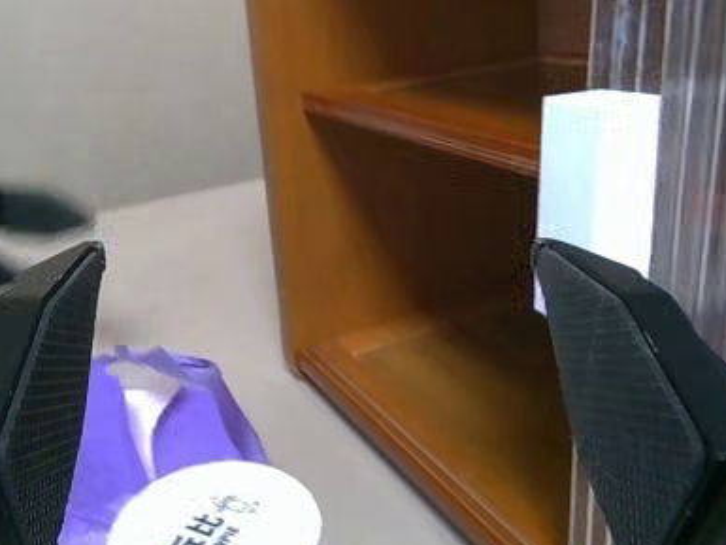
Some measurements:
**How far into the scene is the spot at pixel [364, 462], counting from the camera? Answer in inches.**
13.7 inches

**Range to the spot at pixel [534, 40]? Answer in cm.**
37.3 centimeters

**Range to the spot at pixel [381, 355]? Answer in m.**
0.389 meters

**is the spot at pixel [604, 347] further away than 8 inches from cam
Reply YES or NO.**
NO

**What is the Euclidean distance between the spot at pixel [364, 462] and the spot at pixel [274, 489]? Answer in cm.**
15.1 centimeters

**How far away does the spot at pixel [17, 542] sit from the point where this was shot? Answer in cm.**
7.0 centimeters

